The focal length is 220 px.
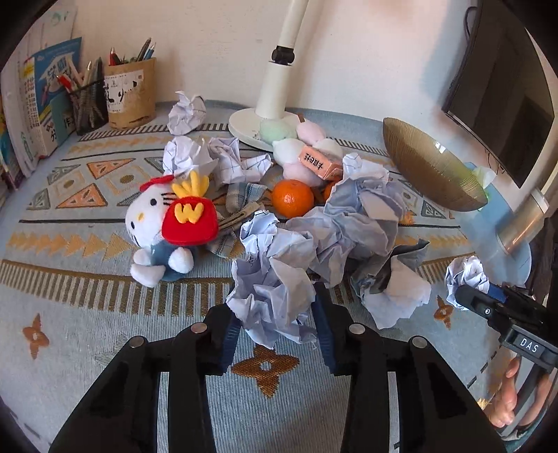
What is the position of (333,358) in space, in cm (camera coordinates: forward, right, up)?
(6.5, 2.0, -4.4)

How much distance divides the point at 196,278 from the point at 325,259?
0.094 meters

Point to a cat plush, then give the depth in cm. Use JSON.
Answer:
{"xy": [157, 223], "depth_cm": 12.9}

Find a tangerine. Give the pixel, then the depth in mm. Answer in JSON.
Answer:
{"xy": [292, 197], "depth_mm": 191}

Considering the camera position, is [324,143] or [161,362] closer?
[161,362]

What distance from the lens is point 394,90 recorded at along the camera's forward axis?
35.6cm

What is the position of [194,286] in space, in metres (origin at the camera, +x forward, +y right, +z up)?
(0.146, -0.060, -0.039)

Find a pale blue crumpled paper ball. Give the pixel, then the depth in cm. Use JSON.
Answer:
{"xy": [275, 292], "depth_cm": 9.0}

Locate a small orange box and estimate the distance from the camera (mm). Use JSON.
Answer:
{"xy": [319, 162], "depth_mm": 204}

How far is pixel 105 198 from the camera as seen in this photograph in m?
0.175

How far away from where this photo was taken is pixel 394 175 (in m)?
0.336

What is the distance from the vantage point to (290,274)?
9.3 centimetres

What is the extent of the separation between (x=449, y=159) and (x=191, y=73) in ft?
1.941

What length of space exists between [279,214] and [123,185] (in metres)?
0.178

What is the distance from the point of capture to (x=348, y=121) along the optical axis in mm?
415

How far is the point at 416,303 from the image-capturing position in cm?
12.5

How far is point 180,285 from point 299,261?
3.66 inches

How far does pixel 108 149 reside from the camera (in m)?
0.227

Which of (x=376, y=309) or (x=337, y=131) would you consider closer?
(x=376, y=309)

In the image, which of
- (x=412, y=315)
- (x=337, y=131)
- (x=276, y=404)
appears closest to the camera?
(x=276, y=404)

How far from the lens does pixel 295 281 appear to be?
91mm
